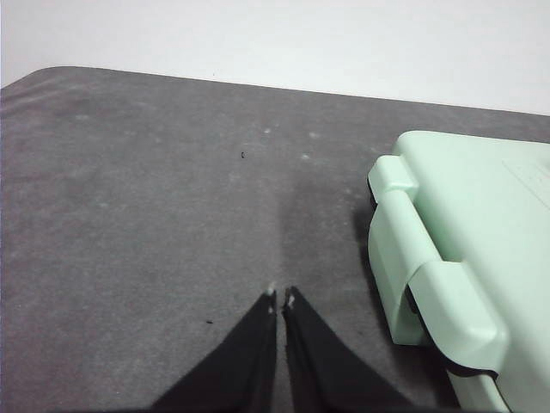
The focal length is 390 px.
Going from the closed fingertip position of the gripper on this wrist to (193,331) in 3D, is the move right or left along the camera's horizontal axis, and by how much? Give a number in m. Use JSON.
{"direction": "left", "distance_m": 0.056}

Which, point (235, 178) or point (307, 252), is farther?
point (235, 178)

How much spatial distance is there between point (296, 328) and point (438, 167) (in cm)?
22.6

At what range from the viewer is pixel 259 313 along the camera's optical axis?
0.101m

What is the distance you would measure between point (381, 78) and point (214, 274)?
0.529 meters

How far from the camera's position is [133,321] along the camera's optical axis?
24.6cm

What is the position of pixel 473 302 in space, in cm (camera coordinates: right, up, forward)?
(9.0, -4.5, 18.4)

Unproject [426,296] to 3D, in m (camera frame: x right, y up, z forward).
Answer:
(0.074, -0.046, 0.200)

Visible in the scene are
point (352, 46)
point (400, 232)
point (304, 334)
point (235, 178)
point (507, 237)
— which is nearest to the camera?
point (304, 334)

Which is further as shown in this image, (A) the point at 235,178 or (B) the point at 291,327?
(A) the point at 235,178

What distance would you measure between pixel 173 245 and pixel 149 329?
0.081m

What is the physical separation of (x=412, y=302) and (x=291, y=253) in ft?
0.404

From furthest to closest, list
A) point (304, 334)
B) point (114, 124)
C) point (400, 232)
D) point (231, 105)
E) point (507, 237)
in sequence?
1. point (231, 105)
2. point (114, 124)
3. point (400, 232)
4. point (507, 237)
5. point (304, 334)

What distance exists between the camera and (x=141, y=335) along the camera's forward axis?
23.8cm

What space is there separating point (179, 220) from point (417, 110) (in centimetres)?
48.6

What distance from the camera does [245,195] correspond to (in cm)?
38.2

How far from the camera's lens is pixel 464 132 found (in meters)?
0.598

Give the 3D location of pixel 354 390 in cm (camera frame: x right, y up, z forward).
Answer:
(1.3, -3.3, 7.0)

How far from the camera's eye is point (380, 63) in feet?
2.186

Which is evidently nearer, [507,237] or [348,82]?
[507,237]

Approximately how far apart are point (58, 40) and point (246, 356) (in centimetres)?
71.9

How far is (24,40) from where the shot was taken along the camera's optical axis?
2.064ft

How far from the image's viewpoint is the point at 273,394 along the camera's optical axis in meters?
0.217

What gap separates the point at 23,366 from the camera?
21.3 cm

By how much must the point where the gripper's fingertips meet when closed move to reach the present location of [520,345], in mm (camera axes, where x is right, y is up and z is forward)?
(99, -28, 41)

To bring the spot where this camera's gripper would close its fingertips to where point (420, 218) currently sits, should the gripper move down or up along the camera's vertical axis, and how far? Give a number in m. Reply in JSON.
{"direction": "up", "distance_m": 0.022}

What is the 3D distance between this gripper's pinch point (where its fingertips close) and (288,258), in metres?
0.189
